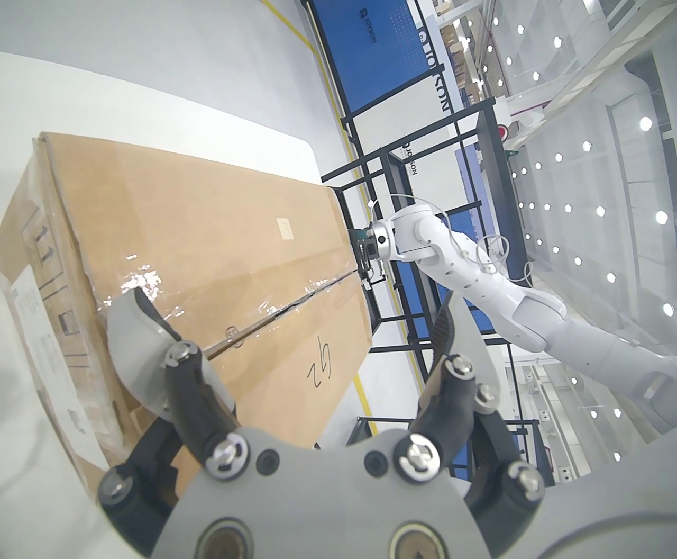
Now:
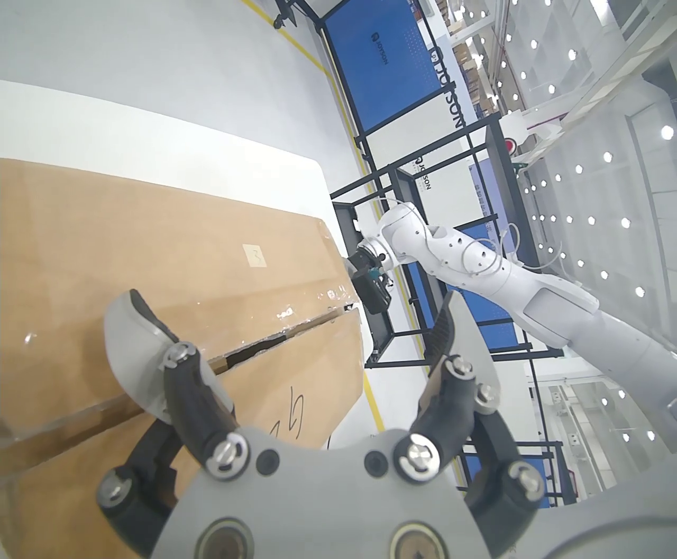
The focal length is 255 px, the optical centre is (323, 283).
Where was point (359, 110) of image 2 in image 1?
[346, 90]
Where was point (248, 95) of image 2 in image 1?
[231, 70]
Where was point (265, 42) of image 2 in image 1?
[250, 14]
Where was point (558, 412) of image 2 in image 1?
[530, 390]
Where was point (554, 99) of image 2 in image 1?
[538, 86]
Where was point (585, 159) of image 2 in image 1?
[565, 147]
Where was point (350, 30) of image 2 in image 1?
[337, 5]
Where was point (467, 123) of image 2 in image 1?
[455, 108]
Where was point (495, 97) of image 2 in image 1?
[480, 82]
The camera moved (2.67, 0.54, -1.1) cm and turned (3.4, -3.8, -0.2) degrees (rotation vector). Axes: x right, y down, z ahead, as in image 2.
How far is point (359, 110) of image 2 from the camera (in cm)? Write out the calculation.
Match in image 1: (346, 90)
Lens distortion: too large to triangulate
Depth ≈ 282.4 cm
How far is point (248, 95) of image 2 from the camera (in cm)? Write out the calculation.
Match in image 1: (231, 70)
Lens distortion: too large to triangulate
Depth ≈ 151.1 cm
